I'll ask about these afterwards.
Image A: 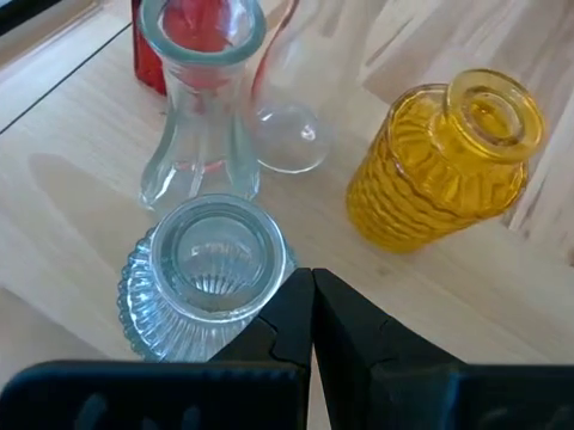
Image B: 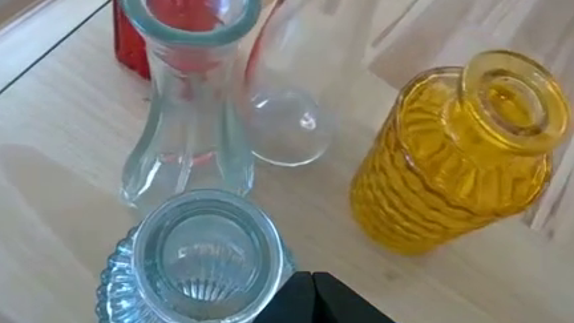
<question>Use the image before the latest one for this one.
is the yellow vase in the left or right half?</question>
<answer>right</answer>
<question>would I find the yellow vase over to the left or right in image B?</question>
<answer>right</answer>
